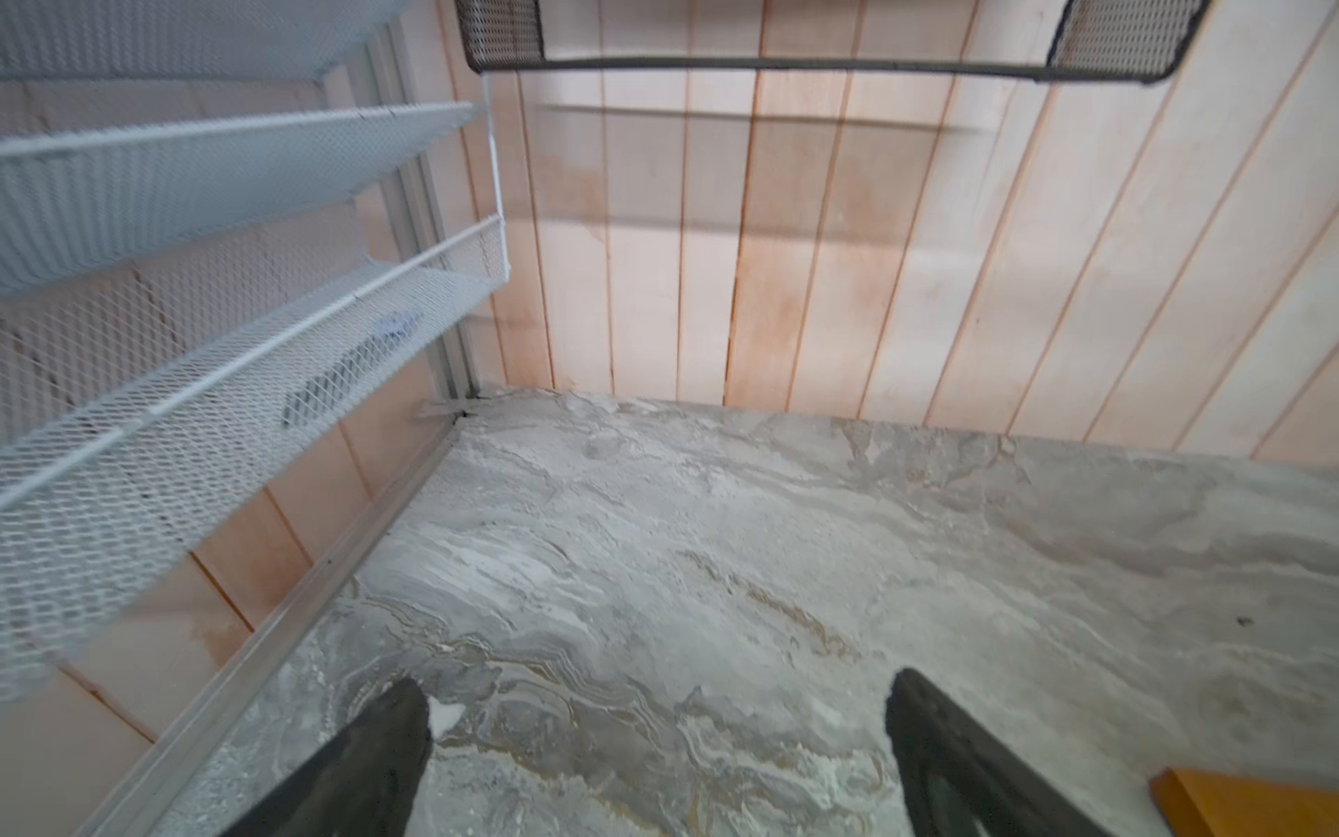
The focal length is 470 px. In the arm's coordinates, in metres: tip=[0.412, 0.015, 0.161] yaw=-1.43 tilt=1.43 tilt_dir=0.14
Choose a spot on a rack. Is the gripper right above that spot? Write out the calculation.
Rack: at (104, 196)
Spot straight below the gripper: below the image
Gap right in the image ~ -0.175 m
Gap up in the image ~ 0.112 m
Image right, in the arm's axes = (cos(yaw), sin(yaw)) = (cos(-1.43), sin(-1.43)) = (0.140, -0.990)
Image up, in the arm's axes = (-sin(yaw), cos(yaw)) = (0.990, 0.140)
Move = gap right * image right + gap up * image up = -0.175 * (0.140, -0.990) + 0.112 * (0.990, 0.140) = (0.086, 0.189) m
New position = tip + move = (0.412, 0.015) + (0.086, 0.189) = (0.498, 0.204) m
Length of the move = sqrt(0.086**2 + 0.189**2) = 0.208 m
Lined up (within 0.02 m)? 0.208 >= 0.02, so no
